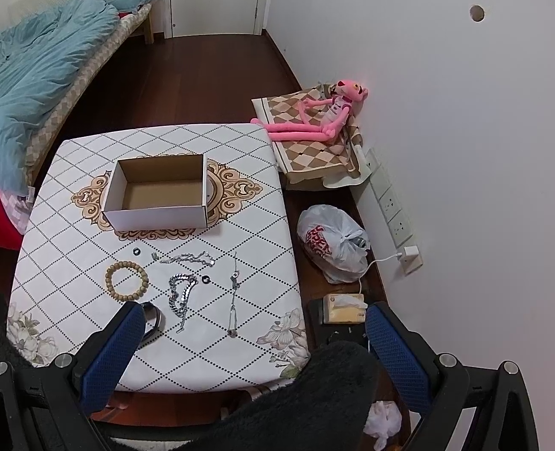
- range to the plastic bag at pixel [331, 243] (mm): 798
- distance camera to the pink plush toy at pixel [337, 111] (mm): 889
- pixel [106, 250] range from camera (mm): 402
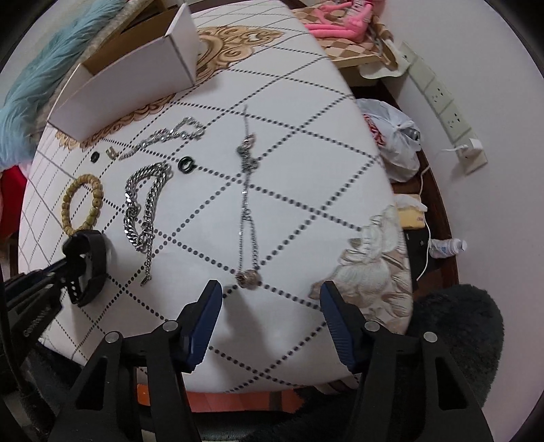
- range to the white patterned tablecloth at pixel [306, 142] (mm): 144
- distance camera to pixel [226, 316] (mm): 128
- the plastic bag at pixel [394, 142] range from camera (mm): 429
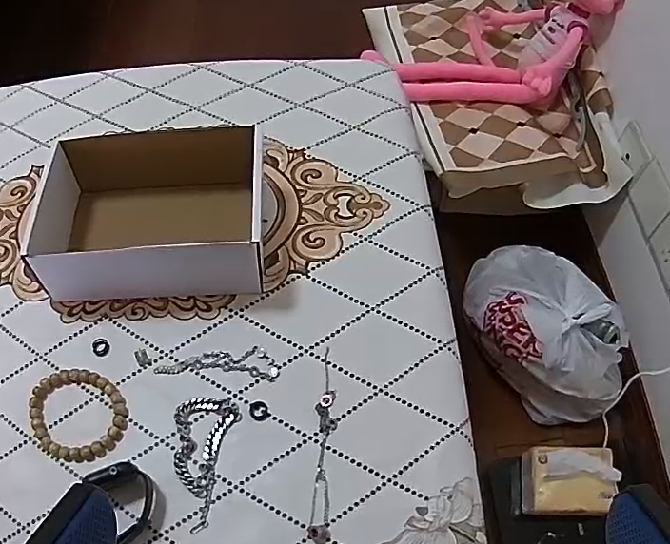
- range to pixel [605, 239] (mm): 925
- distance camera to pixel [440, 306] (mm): 466
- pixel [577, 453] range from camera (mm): 734
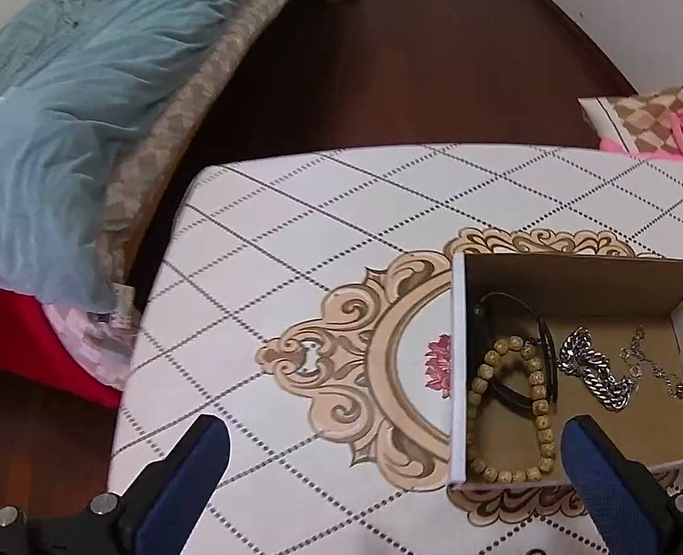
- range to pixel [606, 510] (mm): 67
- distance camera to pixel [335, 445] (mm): 235
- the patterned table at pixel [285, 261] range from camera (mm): 321
